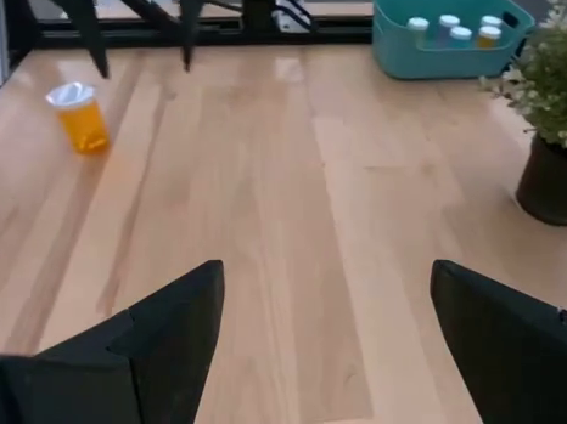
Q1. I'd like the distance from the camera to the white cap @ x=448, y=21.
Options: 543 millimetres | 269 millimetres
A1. 543 millimetres

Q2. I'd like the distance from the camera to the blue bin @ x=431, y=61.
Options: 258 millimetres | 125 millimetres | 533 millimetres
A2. 533 millimetres

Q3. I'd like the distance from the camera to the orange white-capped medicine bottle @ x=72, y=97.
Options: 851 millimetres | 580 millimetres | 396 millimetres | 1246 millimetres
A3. 396 millimetres

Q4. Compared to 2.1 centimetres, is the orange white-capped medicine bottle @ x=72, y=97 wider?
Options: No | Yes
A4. Yes

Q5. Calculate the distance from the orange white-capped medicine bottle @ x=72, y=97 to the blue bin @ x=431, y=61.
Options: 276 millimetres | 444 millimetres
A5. 444 millimetres

